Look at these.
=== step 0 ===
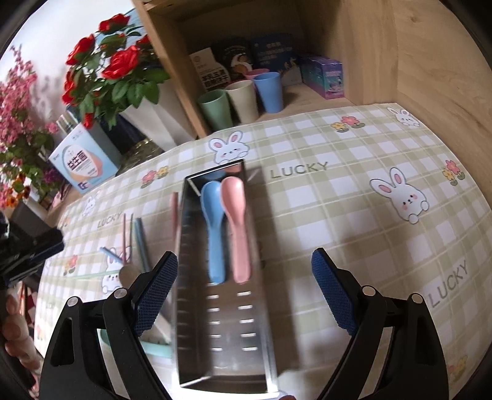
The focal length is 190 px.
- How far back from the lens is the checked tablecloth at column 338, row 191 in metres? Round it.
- 0.23 m
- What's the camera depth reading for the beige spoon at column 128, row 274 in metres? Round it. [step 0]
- 0.23 m
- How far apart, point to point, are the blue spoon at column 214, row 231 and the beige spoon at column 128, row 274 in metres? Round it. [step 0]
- 0.15 m
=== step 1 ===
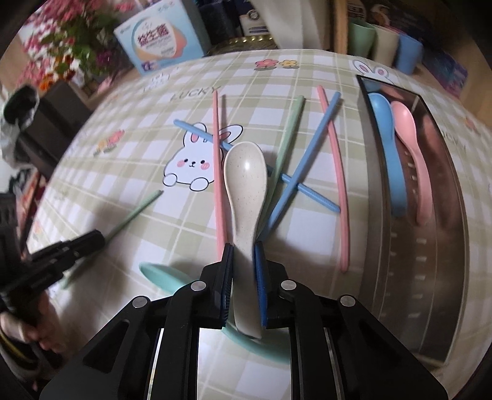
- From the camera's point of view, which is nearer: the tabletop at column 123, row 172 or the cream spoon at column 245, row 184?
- the cream spoon
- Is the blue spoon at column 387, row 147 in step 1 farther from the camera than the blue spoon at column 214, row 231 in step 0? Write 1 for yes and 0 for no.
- 0
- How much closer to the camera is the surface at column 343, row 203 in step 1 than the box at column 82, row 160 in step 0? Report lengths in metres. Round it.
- 0.34 m
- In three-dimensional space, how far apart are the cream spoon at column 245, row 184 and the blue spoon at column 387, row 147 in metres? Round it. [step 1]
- 0.14 m
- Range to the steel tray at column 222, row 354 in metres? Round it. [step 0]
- 0.15 m
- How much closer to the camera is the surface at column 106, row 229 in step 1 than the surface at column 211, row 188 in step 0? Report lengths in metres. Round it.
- 0.09 m
